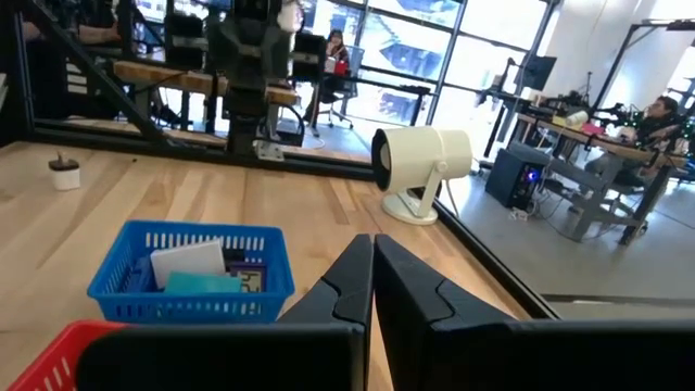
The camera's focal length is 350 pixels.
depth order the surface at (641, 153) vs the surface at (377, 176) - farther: surface at (641, 153)
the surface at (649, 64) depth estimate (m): 3.32
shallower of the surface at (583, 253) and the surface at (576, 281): surface at (576, 281)
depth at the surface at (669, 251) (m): 3.11
